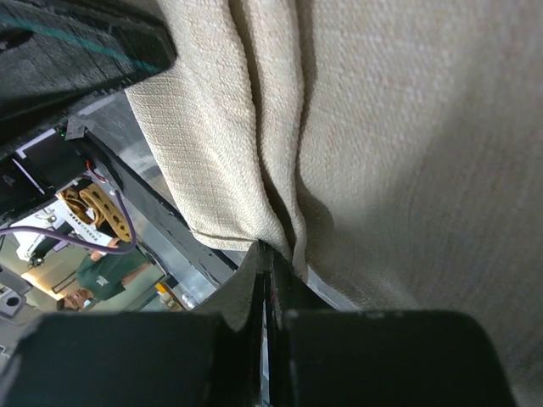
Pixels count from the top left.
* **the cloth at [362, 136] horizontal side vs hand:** Right.
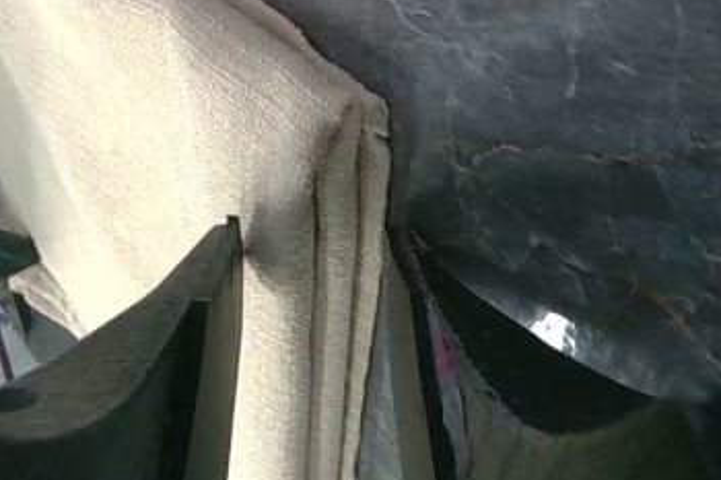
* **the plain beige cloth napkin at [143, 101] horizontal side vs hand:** Left.
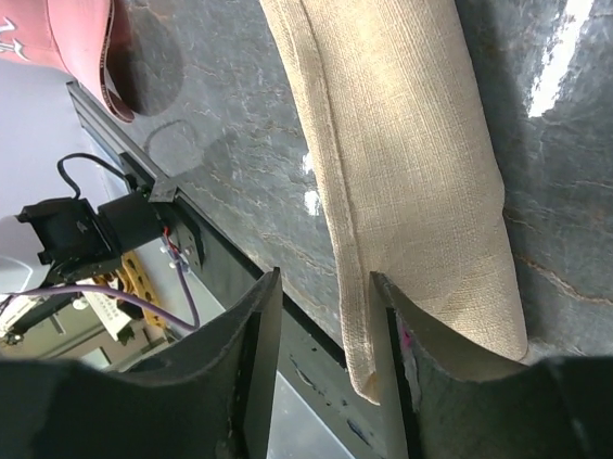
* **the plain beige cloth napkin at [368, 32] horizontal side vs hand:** Right.
